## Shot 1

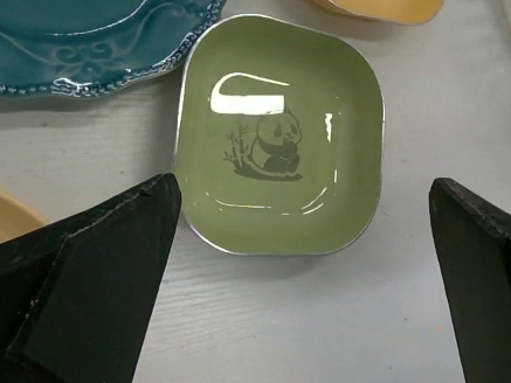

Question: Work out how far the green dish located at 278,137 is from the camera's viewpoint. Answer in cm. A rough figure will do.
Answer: 31cm

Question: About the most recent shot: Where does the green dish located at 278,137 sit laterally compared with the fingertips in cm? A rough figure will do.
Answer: left: 2cm

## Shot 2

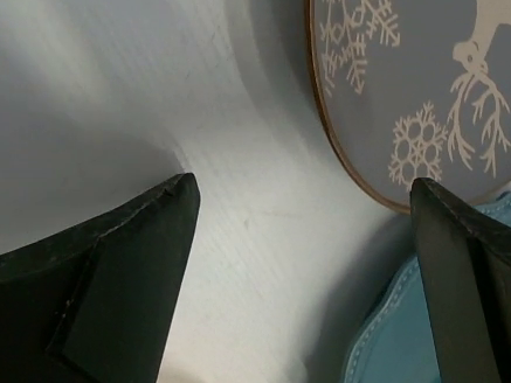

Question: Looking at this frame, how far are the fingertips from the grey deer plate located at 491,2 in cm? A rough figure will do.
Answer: 13cm

